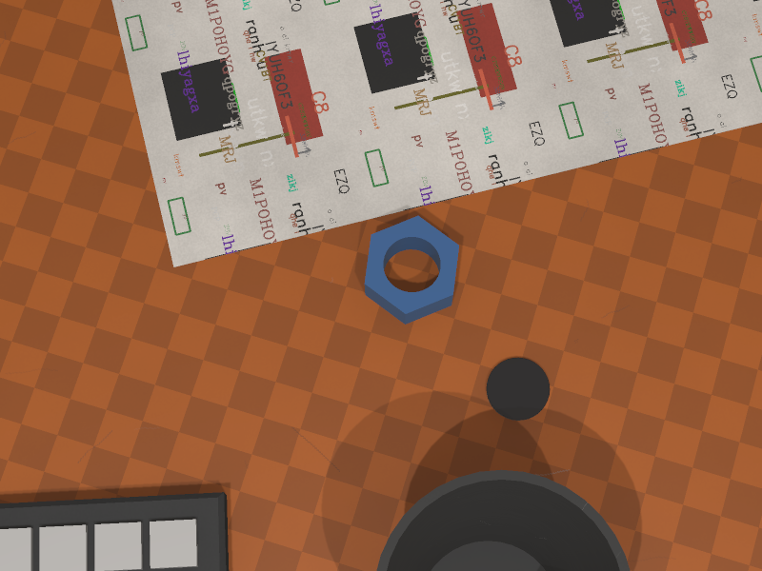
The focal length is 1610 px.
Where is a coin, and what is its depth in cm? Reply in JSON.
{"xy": [517, 388], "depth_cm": 58.2}
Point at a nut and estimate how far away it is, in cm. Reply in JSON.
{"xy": [416, 240], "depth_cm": 58.4}
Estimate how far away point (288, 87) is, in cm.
61.3
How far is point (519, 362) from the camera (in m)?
0.584
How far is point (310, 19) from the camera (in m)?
0.620
